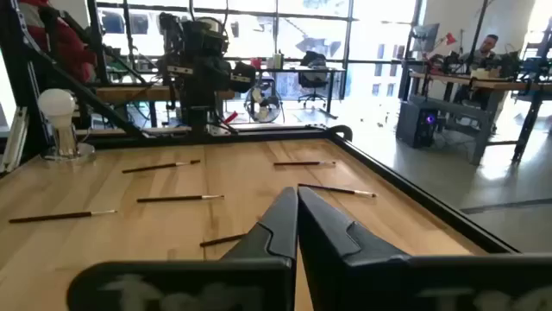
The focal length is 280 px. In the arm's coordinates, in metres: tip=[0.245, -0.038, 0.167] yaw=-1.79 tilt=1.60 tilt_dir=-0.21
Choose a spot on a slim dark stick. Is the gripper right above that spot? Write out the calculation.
Slim dark stick: at (225, 240)
Going straight down, the gripper lands: below the image
Offset right in the image ≈ -0.076 m
Offset up in the image ≈ 0.219 m
Image right, in the arm's axes = (cos(yaw), sin(yaw)) = (cos(-1.79), sin(-1.79)) = (-0.217, -0.976)
Image up, in the arm's axes = (-sin(yaw), cos(yaw)) = (0.976, -0.217)
Move = offset right × image right + offset up × image up = -0.076 × (-0.217, -0.976) + 0.219 × (0.976, -0.217) = (0.230, 0.027) m
New position = tip + move = (0.245, -0.038) + (0.230, 0.027) = (0.475, -0.011) m
Distance to move = √(0.230² + 0.027²) = 0.232 m
Lined up (within 0.02 m)? 0.232 ≥ 0.02, so no
